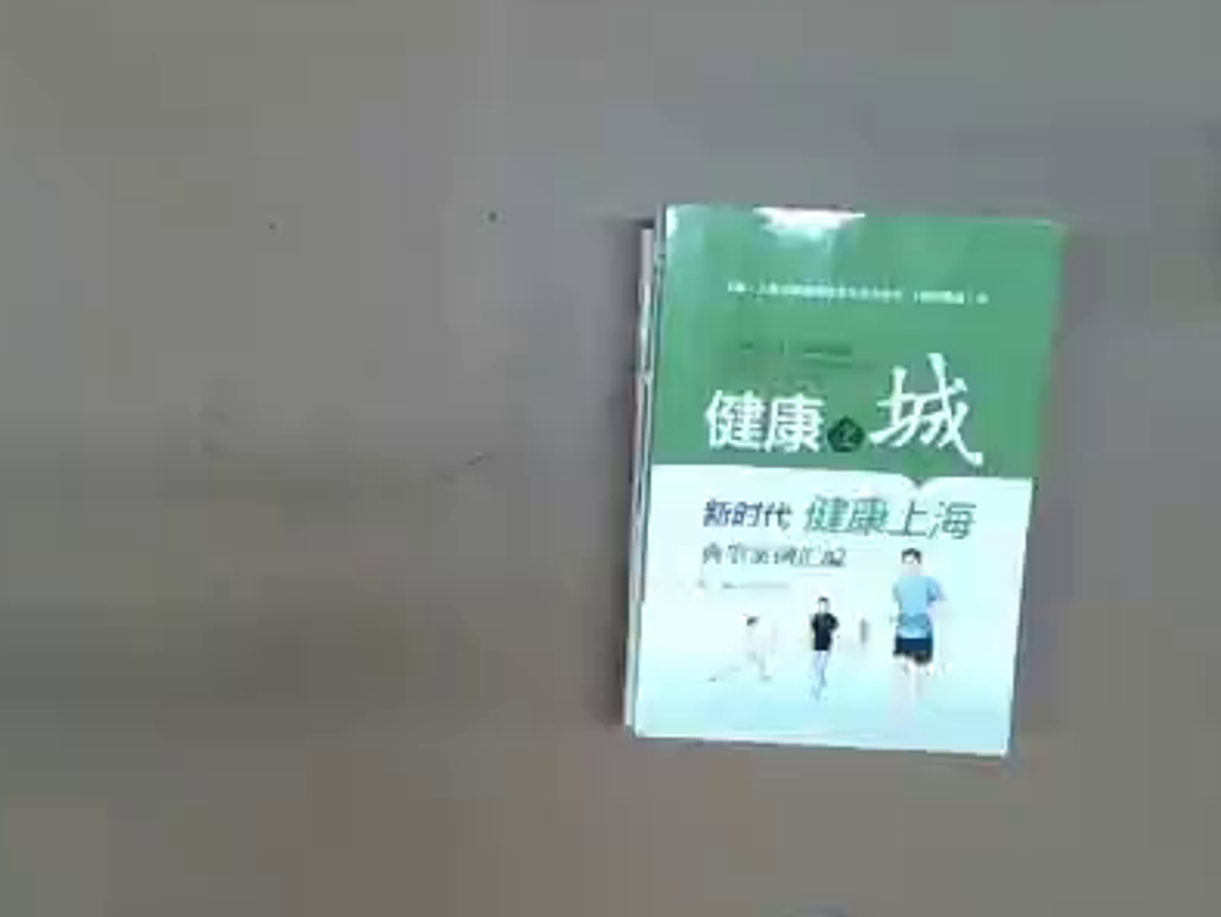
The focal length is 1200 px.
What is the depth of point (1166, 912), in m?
0.606
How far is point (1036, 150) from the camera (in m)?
0.555
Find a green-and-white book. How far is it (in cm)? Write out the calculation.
Position in the image: (844, 478)
Edges: (825, 745), (854, 216)
Size in pixels = sqrt((854 - 825)^2 + (745 - 216)^2) = 530 px
True size: about 23.8 cm
Distance from the camera = focal length * true size / size in pixels = 1200 * 23.8 / 530 = 53.9 cm
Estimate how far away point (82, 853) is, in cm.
60.1
